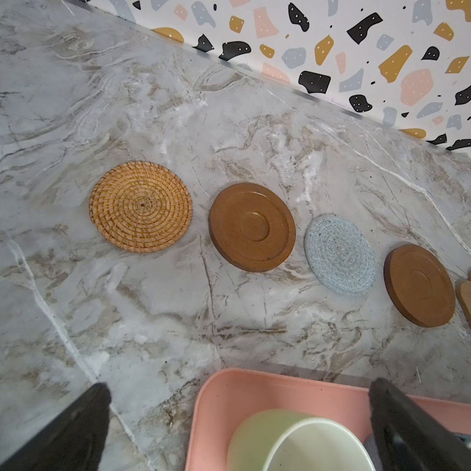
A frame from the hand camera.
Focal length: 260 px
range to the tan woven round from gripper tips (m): 0.246
